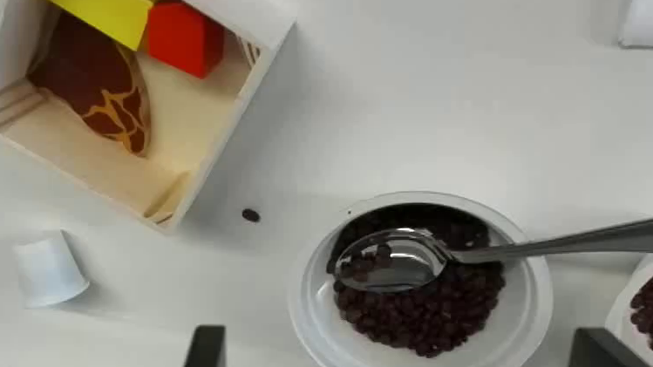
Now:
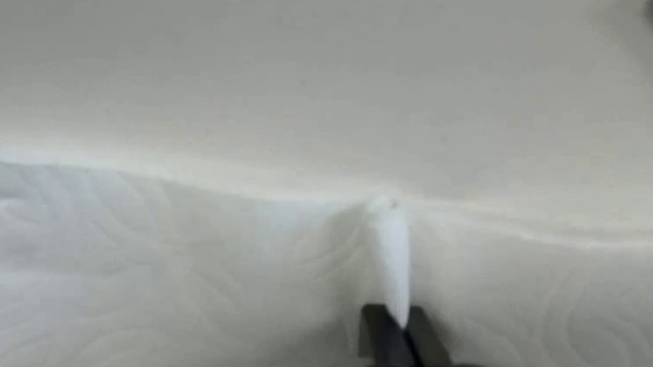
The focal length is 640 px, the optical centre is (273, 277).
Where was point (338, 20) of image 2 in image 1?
out of view
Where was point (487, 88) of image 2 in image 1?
out of view
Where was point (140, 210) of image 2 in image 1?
out of view
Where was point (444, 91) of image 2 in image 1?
out of view
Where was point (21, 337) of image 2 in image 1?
out of view
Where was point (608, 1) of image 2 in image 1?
out of view
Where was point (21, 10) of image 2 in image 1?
out of view
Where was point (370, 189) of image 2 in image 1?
out of view
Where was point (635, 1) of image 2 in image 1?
out of view
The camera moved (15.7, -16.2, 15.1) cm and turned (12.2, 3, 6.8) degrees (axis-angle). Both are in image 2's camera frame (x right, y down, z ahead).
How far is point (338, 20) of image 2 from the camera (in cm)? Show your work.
Same point in image 1: out of view, so can't triangulate
Depth by eye ≈ 14.7 cm
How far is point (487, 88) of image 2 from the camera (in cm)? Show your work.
Same point in image 1: out of view, so can't triangulate
Depth by eye ≈ 14.9 cm
